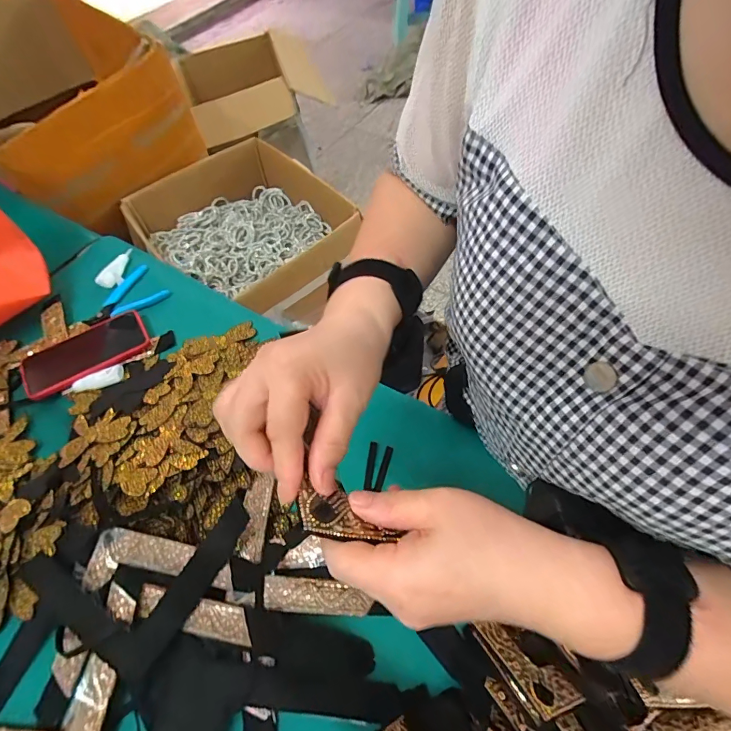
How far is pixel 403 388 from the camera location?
321 millimetres

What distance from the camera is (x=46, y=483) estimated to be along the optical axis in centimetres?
46.9

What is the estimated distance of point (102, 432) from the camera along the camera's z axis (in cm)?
49.2

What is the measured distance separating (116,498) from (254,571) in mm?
169

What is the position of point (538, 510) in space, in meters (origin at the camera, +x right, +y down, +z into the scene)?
(0.107, 0.090, 0.252)

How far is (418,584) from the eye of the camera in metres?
0.192

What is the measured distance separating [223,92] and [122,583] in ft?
4.139

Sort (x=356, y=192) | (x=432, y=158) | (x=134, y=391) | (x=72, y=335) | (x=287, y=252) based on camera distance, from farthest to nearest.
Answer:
(x=356, y=192), (x=287, y=252), (x=72, y=335), (x=134, y=391), (x=432, y=158)

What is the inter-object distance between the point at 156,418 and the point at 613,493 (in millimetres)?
485

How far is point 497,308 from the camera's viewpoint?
0.712ft

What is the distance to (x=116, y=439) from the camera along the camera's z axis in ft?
1.585

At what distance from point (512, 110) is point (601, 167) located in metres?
0.054

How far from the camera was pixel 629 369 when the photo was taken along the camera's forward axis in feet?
0.609

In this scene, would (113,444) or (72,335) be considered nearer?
(113,444)

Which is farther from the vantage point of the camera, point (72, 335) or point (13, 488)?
point (72, 335)

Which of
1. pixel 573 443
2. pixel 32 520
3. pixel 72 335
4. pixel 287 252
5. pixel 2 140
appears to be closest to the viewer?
pixel 573 443

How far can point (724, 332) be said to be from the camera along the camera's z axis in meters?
0.156

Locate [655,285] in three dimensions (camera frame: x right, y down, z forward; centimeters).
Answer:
(12.1, -3.3, 17.0)

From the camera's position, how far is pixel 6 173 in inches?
28.26

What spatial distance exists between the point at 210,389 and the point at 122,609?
24.6 cm

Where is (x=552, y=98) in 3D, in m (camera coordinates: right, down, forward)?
(0.082, -0.117, 0.179)

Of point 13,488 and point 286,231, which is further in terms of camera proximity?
point 286,231

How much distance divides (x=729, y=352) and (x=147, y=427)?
0.532 meters
